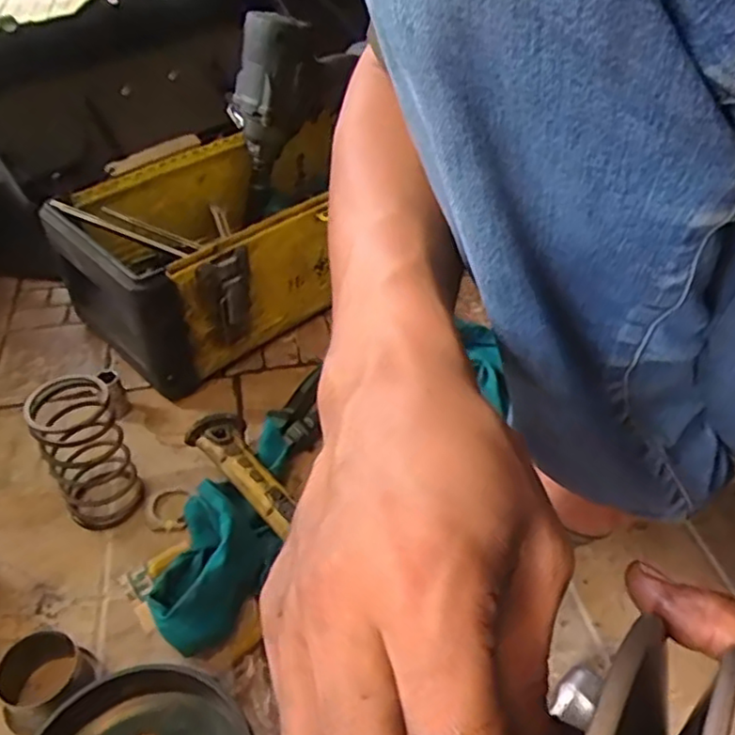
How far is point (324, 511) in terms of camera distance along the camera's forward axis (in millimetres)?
192

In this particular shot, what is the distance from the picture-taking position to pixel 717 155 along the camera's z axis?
183 mm

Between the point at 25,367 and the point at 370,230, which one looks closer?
the point at 370,230

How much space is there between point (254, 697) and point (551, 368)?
0.843 ft

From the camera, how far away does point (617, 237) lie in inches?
8.70

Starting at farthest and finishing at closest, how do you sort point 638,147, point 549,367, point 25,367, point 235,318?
point 25,367, point 235,318, point 549,367, point 638,147

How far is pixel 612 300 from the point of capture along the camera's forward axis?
269 millimetres

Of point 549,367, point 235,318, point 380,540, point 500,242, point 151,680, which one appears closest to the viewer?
point 380,540

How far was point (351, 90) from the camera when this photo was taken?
0.36 meters

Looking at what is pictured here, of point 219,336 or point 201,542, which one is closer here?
point 201,542

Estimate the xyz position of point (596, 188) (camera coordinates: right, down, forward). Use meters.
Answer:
(0.070, -0.055, 0.205)

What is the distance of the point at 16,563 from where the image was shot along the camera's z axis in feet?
1.49

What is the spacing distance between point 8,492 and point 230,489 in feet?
0.56

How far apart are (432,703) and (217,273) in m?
0.42

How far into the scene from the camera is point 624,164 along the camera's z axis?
198 mm

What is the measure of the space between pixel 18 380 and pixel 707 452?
1.815ft

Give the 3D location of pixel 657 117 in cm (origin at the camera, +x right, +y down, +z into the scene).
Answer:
(7.7, -6.7, 17.8)

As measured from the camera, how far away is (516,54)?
17.5 centimetres

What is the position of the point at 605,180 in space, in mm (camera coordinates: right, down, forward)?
(73, -57, 203)

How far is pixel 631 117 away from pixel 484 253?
65 mm

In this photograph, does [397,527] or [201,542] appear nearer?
[397,527]

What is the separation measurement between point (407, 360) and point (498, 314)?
54 millimetres

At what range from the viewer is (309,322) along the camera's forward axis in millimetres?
634
